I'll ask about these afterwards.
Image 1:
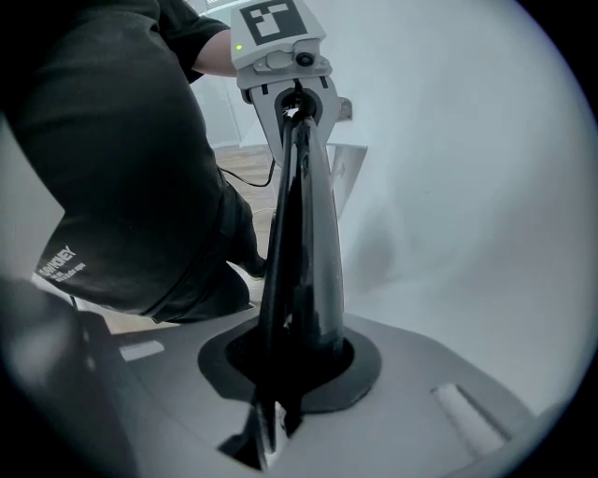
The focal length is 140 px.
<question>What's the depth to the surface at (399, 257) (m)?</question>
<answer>0.4 m</answer>
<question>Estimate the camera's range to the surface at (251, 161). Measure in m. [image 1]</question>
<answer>1.8 m</answer>
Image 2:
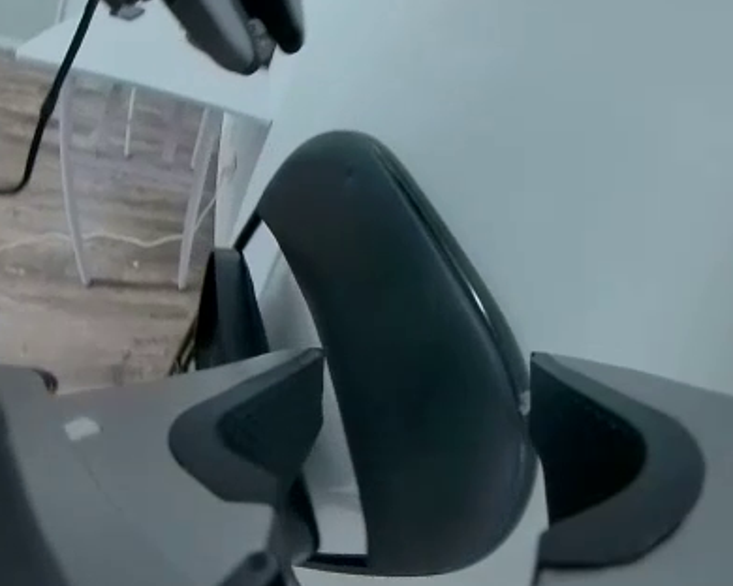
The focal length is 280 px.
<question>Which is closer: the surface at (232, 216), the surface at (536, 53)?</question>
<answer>The surface at (536, 53)</answer>
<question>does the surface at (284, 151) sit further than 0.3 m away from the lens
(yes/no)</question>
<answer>Yes</answer>
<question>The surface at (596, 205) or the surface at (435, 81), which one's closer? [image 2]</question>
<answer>The surface at (596, 205)</answer>
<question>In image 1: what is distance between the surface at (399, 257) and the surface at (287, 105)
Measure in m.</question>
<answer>0.5 m</answer>
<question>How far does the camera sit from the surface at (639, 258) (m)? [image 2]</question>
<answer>0.1 m</answer>
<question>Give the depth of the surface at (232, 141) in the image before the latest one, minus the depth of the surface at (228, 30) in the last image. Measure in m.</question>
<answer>2.0 m</answer>
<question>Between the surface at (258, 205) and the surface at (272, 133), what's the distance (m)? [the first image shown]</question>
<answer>1.3 m</answer>
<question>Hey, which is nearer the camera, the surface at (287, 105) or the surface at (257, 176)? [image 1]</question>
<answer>The surface at (287, 105)</answer>
